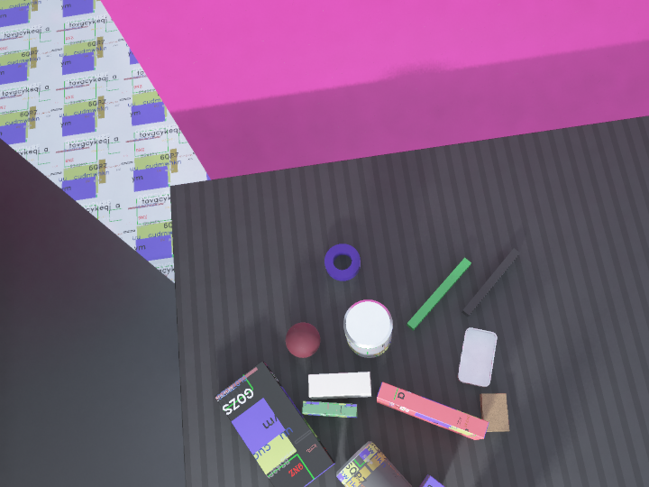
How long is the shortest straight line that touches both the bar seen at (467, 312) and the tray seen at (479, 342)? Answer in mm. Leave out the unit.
19
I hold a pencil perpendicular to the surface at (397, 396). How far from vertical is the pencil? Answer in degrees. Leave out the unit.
0
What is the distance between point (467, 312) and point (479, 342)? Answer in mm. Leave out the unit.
52
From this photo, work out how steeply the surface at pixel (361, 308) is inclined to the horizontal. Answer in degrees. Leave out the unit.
1
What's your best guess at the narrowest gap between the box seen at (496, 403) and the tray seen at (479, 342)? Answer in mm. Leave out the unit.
11
